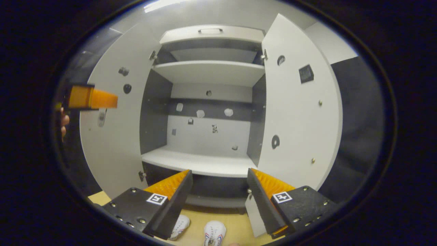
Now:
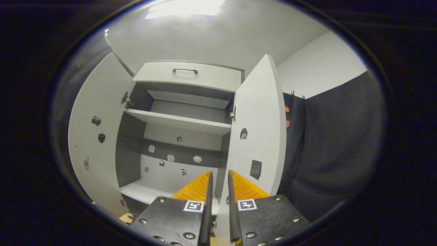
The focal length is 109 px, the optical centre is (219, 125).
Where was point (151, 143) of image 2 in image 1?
[178, 101]
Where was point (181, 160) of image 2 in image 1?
[211, 114]
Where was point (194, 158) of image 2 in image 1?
[225, 111]
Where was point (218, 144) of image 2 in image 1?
[249, 95]
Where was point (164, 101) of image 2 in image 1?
hidden
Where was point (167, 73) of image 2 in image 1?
[193, 33]
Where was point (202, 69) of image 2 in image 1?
[226, 28]
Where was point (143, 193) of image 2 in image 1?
[168, 157]
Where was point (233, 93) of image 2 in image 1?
[259, 43]
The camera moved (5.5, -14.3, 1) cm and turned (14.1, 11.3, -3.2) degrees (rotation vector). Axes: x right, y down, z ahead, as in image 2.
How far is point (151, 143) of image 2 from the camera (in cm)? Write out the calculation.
In image 1: (178, 101)
Lens distortion: too large to triangulate
Depth ≈ 54.7 cm
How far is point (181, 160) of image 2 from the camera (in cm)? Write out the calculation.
In image 1: (211, 114)
Lens distortion: too large to triangulate
Depth ≈ 55.9 cm
